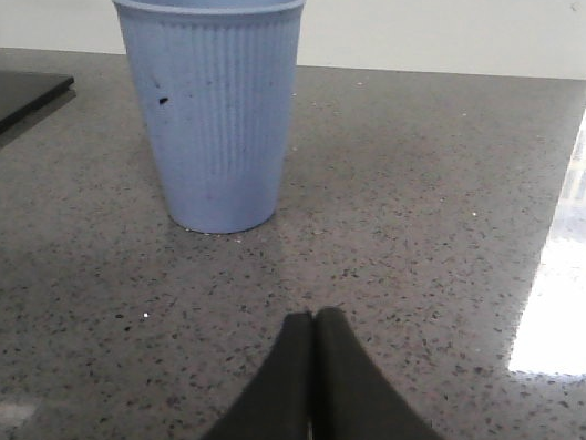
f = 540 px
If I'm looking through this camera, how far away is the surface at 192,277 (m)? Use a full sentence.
The camera sees the surface at 192,277 at a depth of 0.242m.

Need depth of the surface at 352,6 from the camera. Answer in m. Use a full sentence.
Judging by eye, the surface at 352,6 is 0.516m from the camera.

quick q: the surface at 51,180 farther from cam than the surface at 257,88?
yes

